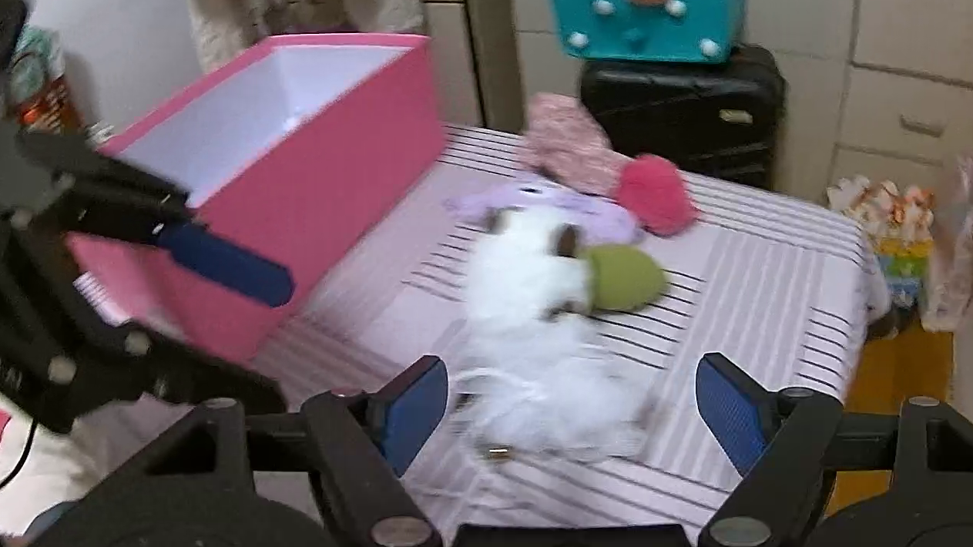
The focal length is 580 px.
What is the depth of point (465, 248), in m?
0.39
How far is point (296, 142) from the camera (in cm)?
32.0
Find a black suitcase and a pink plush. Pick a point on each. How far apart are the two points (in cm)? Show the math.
Black suitcase: at (712, 119), depth: about 90.3 cm
Pink plush: at (652, 192), depth: about 37.5 cm
Difference in the image plane: about 24.1 cm
Depth difference = 90.3 - 37.5 = 52.8 cm
Straight-line distance = sqrt(difference in the image plane^2 + depth difference^2) = sqrt(24.1^2 + 52.8^2) = 58.0 cm
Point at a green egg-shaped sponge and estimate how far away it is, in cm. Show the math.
Position in the image: (626, 279)
Edge pixels: (621, 245), (632, 310)
Apparent size = sqrt((632 - 621)^2 + (310 - 245)^2) = 66 px
Real size: about 3.8 cm
Distance from the camera = focal length * real size / apparent size = 580 * 3.8 / 66 = 33.4 cm
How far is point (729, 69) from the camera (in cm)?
89.2
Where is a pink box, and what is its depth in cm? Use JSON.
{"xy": [297, 146], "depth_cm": 32.2}
